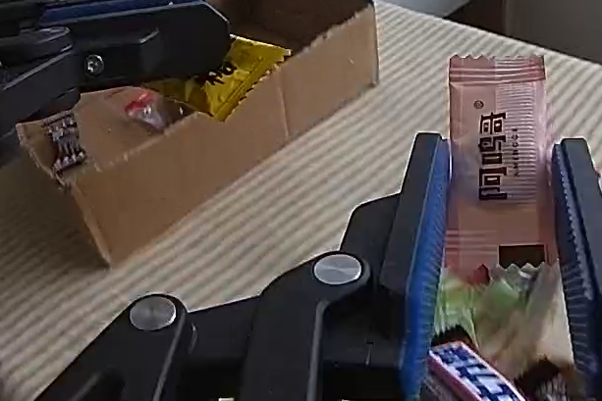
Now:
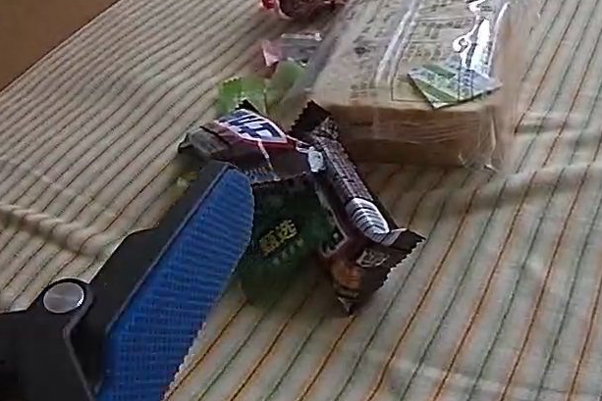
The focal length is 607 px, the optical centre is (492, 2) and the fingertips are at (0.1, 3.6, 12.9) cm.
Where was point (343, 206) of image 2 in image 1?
out of view
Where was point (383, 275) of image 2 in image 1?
out of view
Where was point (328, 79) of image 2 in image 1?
[556, 328]
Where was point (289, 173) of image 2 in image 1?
out of view
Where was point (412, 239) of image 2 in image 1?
out of view
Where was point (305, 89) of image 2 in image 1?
[533, 338]
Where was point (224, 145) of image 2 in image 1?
out of view
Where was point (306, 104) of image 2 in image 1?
[538, 358]
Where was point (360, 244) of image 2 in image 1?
out of view
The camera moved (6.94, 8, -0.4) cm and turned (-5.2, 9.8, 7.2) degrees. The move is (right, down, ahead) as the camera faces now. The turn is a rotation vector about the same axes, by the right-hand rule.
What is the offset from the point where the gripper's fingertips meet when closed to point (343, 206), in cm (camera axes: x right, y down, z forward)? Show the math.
Same point in image 1: out of view, so can't triangulate
Depth ~ 18.4 cm
Right of the camera ~ -4.8 cm
Down from the camera ~ 6.6 cm
Offset = (right, down, depth) - fingertips = (-4.8, 6.6, 18.4) - (0.1, 3.6, 12.9) = (-4.9, 3.0, 5.5) cm
Between the fingers? no
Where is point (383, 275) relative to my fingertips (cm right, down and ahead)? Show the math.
Same point in image 1: out of view, so can't triangulate
Depth ~ 18.3 cm
Right of the camera ~ -3.6 cm
Down from the camera ~ 9.0 cm
Offset = (right, down, depth) - fingertips = (-3.6, 9.0, 18.3) - (0.1, 3.6, 12.9) = (-3.7, 5.4, 5.4) cm
Between the fingers? no
